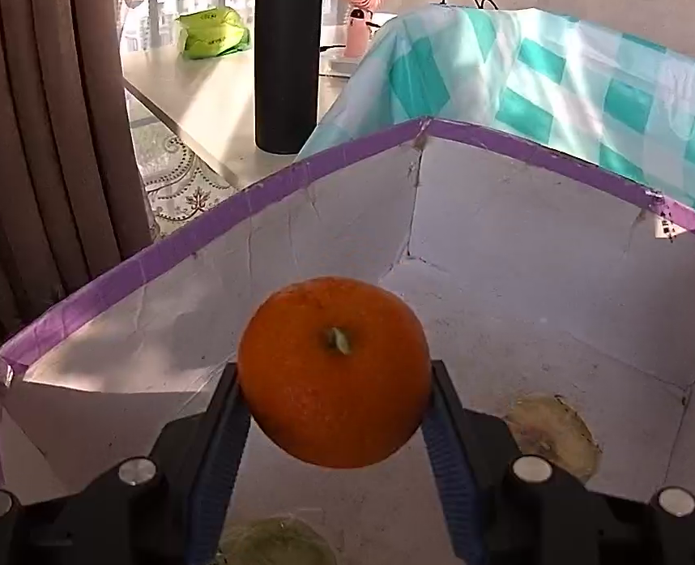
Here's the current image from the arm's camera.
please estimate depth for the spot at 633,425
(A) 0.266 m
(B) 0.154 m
A
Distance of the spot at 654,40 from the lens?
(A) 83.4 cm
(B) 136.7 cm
A
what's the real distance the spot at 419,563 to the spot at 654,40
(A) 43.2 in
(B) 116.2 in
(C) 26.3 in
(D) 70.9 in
A
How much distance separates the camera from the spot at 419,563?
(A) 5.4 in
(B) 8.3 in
B
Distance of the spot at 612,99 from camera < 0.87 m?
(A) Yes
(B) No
A
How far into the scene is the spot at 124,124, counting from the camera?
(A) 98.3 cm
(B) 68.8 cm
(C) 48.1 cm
B
